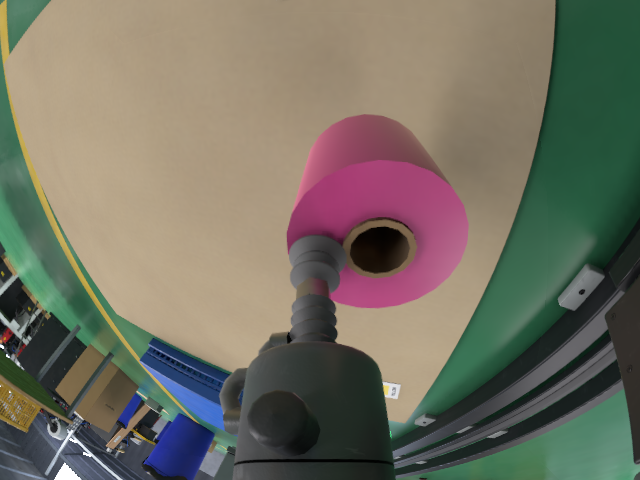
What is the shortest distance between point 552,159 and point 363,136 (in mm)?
181

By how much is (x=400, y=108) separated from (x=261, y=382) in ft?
0.682

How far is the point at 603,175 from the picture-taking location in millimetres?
163

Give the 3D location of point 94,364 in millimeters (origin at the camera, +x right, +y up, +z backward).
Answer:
(-2401, -1326, -2241)

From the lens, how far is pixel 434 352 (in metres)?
0.368

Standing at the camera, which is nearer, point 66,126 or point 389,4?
point 389,4

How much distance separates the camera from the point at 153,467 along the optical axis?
6.157 ft

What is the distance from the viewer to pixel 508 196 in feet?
0.688

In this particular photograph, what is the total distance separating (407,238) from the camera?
0.116 m

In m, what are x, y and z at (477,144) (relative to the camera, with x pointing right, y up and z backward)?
(0.123, 0.075, -0.196)

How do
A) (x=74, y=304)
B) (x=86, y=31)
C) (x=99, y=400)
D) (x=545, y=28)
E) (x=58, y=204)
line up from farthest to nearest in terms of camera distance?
(x=99, y=400)
(x=74, y=304)
(x=58, y=204)
(x=86, y=31)
(x=545, y=28)

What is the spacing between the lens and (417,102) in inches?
7.65

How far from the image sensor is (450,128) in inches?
7.75

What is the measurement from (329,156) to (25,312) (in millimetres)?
8630

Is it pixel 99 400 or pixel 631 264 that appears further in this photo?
pixel 99 400

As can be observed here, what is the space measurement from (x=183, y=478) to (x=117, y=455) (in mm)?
12622

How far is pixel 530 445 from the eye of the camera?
1.732ft

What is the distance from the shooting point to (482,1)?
0.129 meters

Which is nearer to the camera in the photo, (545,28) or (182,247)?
(545,28)

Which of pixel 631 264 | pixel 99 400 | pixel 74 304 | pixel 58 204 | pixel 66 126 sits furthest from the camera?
pixel 99 400

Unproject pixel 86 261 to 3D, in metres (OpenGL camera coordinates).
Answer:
(-0.696, -0.064, -0.671)

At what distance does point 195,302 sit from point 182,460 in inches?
109.60

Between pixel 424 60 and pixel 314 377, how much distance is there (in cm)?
21.0
